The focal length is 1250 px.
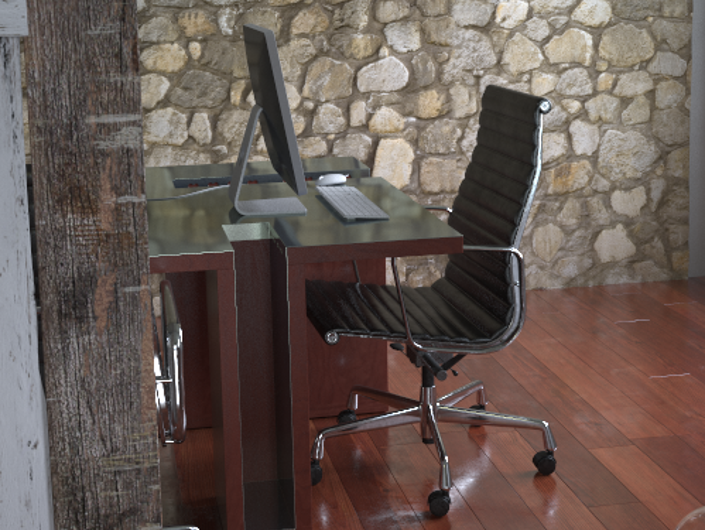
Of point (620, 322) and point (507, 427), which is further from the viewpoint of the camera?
point (620, 322)

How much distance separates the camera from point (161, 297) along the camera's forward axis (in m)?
2.70

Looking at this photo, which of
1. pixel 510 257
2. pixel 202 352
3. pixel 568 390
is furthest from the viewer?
pixel 568 390

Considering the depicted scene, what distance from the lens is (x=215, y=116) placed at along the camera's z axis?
4.87m

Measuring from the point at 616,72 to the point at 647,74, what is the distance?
137mm

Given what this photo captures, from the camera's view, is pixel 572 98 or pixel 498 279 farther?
pixel 572 98

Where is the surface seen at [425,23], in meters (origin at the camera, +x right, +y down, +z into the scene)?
(0.29, -0.97, 4.96)

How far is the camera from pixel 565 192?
5.24 meters

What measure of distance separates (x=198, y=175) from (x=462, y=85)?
61.3 inches

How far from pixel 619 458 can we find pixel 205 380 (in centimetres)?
122

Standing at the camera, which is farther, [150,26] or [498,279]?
[150,26]

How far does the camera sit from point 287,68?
489cm

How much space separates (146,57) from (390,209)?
1851 mm

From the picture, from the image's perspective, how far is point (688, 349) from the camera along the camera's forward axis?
176 inches

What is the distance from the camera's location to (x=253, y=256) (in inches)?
125

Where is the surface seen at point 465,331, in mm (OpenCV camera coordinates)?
(290, 169, 3260)

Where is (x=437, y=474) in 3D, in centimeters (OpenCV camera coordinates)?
(23, 56, 346)

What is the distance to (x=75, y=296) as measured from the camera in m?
2.03

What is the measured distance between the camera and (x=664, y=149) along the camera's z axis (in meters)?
5.29

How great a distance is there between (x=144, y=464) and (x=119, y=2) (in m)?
0.77

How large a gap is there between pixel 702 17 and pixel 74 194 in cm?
386

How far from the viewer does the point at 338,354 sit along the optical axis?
3.85m

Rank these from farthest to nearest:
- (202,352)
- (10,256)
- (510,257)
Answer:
(202,352) > (510,257) > (10,256)
